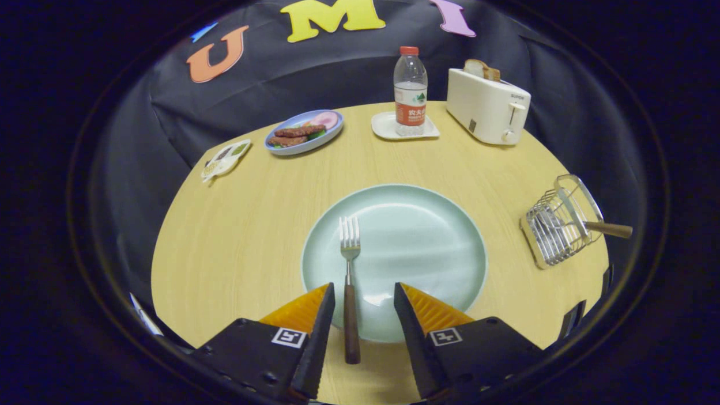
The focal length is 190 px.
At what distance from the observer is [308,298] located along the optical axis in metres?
0.111

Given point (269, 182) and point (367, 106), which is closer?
point (269, 182)

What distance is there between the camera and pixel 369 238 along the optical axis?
22.8cm

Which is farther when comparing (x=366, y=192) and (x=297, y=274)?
(x=366, y=192)

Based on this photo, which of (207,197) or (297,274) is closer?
(297,274)

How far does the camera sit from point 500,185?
0.255 m

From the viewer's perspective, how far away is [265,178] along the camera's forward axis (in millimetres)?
354

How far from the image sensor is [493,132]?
0.919 feet

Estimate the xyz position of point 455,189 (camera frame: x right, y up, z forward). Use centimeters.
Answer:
(15.0, 2.5, 26.5)

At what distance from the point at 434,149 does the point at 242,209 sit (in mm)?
399

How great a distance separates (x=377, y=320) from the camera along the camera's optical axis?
0.518 feet

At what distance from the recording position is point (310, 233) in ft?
0.706

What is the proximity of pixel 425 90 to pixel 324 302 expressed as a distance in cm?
37.8

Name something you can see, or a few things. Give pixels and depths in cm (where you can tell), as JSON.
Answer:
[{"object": "pale green plate", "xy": [419, 237], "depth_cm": 21.8}, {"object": "round wooden table", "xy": [245, 226], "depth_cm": 27.5}, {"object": "wire cutlery holder", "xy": [560, 221]}, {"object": "white toaster", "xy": [487, 105], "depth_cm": 23.9}, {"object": "water bottle", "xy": [410, 93]}, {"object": "wooden handle", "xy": [609, 228]}]

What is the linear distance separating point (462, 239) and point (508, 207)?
0.121m

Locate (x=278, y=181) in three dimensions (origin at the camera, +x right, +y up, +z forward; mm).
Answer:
(-160, 49, 340)

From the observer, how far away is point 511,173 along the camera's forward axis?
0.267 meters

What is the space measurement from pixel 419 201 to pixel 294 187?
21.5cm
